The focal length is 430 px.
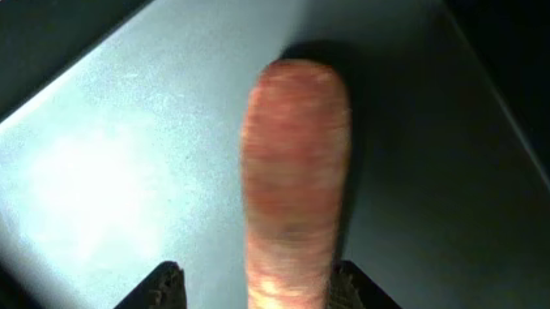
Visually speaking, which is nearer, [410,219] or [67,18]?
[67,18]

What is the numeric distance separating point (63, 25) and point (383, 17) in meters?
0.081

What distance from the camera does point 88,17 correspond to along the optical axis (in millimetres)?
102

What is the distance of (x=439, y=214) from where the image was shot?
0.428 feet

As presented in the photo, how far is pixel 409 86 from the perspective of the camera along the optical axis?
119 mm

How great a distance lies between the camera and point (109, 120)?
12.4 cm

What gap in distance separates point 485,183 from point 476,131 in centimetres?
1.6

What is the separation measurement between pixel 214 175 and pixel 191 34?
0.138 feet

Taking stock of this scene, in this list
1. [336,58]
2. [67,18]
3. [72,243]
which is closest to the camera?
[67,18]

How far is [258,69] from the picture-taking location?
11.8 centimetres

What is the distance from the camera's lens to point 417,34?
114 mm

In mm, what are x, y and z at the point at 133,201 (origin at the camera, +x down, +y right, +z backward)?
(15, -44, -132)

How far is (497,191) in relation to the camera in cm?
12.8

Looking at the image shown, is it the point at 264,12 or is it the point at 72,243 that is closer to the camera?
the point at 264,12

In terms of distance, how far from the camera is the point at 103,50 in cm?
11.7

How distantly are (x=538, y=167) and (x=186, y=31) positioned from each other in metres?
0.107

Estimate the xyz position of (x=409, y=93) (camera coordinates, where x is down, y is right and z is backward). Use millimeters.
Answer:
(-17, 37, -119)

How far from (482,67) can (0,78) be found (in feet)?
0.417

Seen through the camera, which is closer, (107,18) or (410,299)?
(107,18)

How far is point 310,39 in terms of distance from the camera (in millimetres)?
115

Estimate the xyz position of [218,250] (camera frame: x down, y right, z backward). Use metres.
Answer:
(0.031, -0.018, -0.136)

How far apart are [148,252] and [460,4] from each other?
0.116 meters

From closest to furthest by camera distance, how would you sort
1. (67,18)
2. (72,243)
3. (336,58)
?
(67,18) < (336,58) < (72,243)
